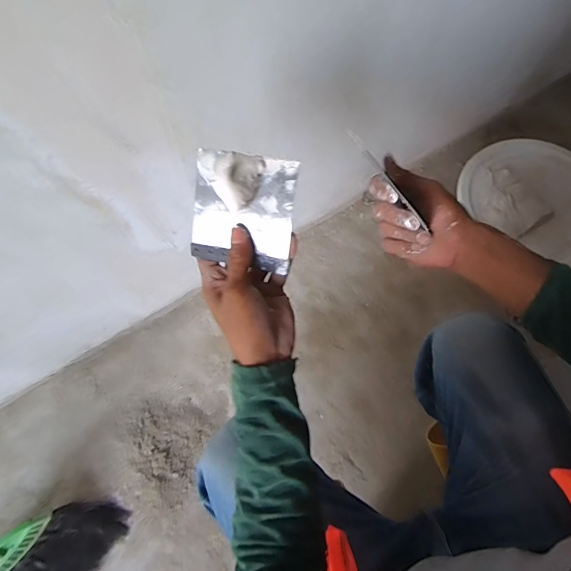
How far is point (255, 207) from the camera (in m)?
0.334
